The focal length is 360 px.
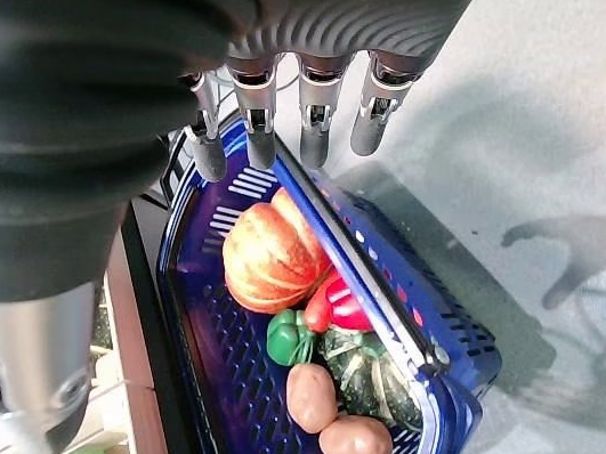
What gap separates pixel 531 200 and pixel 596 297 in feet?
0.532

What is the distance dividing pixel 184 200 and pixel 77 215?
19.77 inches

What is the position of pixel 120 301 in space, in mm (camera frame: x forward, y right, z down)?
(460, -239, 98)

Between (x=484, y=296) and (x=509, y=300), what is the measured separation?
35 millimetres

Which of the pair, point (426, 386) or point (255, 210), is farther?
point (255, 210)

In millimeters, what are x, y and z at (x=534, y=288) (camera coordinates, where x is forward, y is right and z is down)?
(554, 345, 92)

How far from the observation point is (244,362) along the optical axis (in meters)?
0.513

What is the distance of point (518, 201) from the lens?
591mm

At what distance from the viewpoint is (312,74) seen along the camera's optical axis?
134mm

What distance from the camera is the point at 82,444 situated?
0.441 meters

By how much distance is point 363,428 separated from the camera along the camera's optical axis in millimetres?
448

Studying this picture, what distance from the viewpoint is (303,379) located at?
49.4 centimetres

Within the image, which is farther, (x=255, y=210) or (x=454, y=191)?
(x=454, y=191)

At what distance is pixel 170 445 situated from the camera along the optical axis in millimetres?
373

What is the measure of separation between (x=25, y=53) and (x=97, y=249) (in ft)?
0.102

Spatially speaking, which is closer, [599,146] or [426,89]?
[599,146]

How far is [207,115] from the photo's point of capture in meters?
0.131

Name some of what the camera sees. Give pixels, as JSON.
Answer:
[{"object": "dark green squash", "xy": [360, 370]}]
